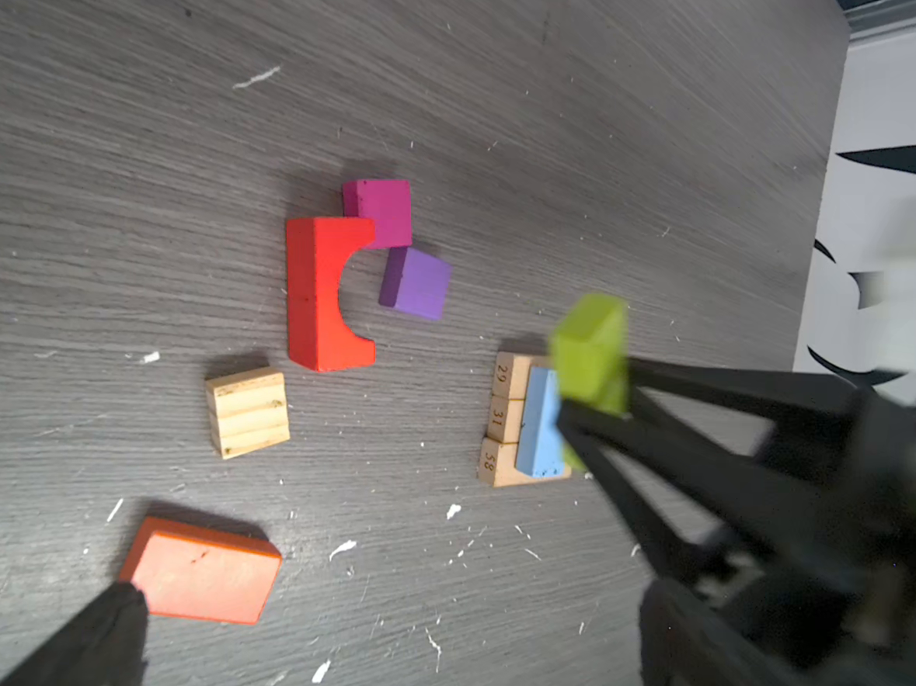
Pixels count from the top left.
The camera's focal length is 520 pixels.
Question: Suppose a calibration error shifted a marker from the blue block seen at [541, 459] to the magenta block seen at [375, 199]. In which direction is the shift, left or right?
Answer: Left

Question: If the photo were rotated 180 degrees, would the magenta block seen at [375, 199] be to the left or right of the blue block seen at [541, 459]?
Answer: Right

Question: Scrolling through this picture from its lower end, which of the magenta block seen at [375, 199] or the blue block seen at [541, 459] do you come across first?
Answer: The blue block

